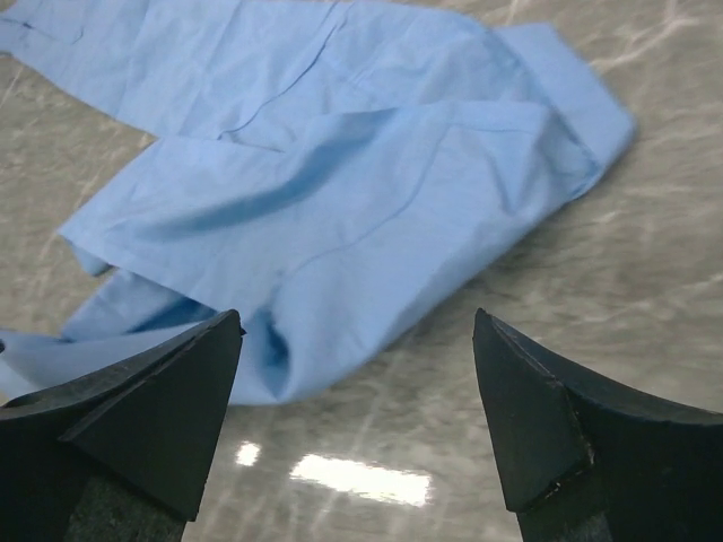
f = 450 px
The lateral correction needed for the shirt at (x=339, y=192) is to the left.
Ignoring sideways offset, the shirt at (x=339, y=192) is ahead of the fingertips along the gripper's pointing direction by 19.2 centimetres.
